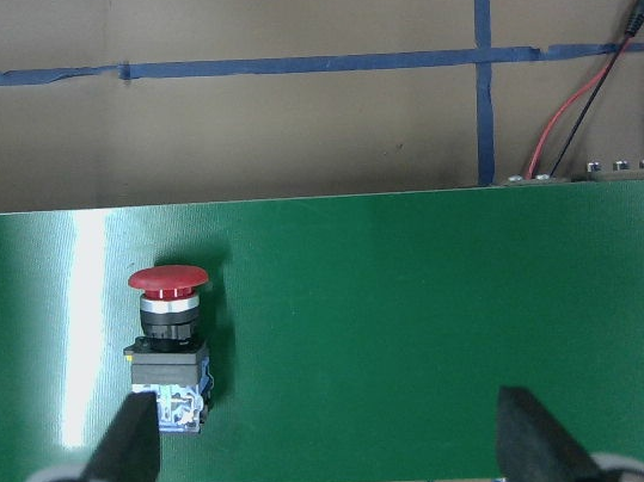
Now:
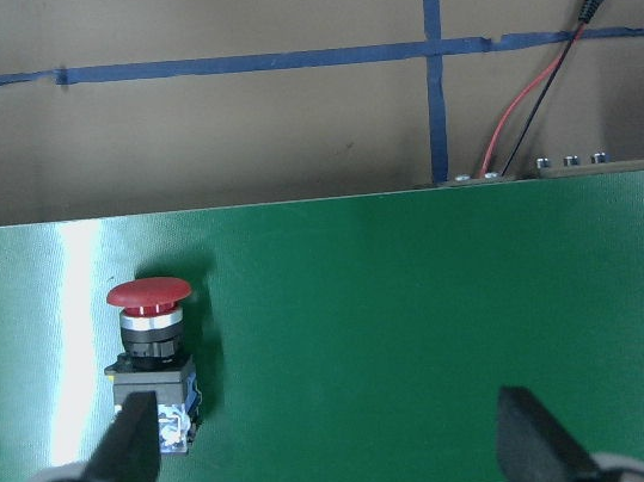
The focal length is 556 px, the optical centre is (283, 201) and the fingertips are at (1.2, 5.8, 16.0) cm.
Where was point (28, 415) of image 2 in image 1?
[46, 393]
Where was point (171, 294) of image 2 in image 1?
[189, 280]
